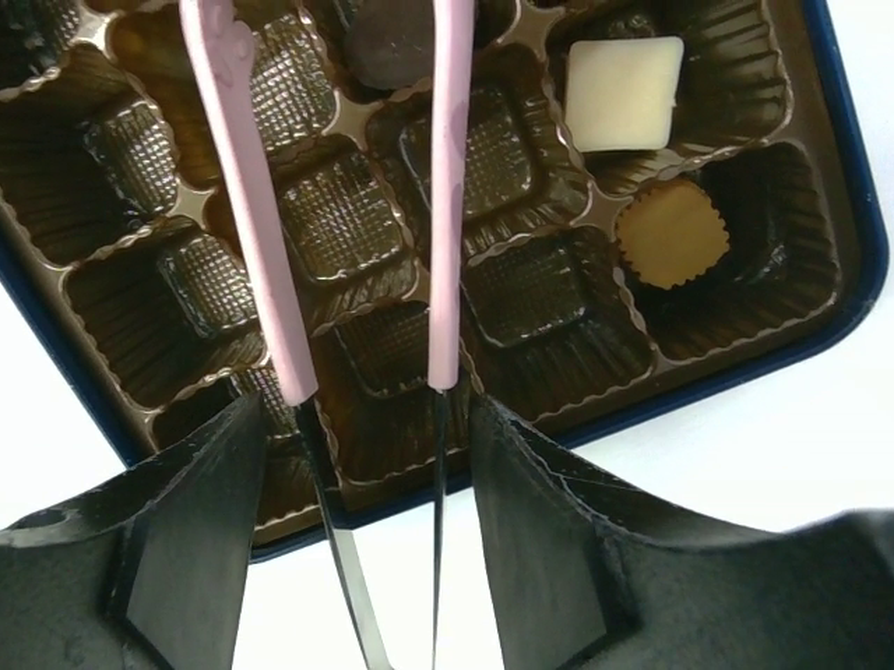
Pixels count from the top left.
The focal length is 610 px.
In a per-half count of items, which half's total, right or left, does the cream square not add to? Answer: Left
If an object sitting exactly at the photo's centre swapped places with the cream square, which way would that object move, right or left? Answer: Right
